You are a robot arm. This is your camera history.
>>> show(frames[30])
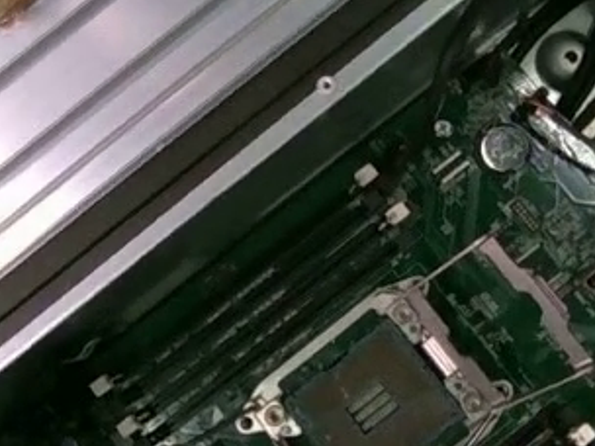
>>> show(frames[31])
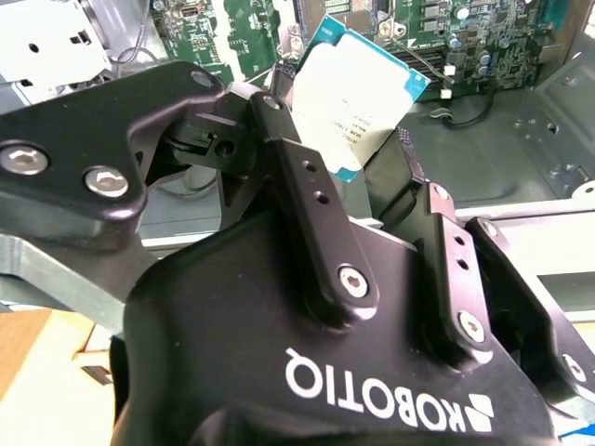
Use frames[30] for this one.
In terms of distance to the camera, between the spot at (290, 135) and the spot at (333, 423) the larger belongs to the spot at (333, 423).
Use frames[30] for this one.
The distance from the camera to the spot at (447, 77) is 25.5 cm.
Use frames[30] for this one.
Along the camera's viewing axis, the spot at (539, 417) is 32.6 cm out.
